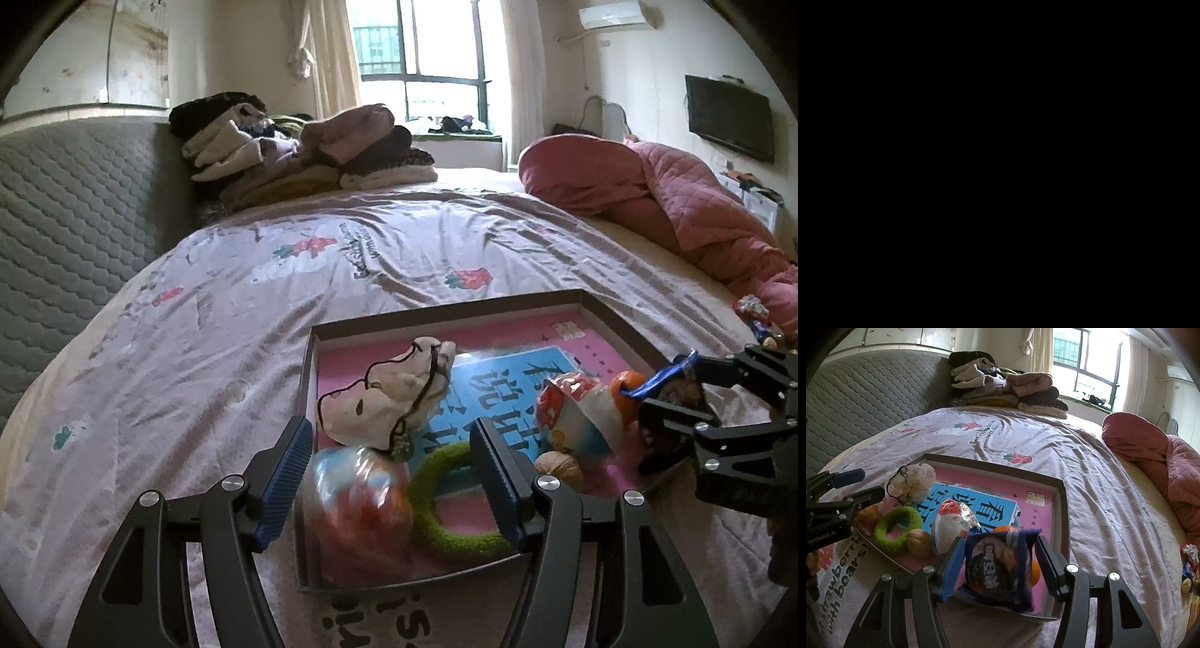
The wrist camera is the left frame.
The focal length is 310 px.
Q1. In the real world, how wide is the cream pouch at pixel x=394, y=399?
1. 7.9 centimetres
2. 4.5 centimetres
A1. 2

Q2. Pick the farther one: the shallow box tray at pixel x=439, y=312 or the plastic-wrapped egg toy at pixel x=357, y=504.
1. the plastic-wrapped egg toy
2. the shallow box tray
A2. 2

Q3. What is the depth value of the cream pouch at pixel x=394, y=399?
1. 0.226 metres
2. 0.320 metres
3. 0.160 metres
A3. 3

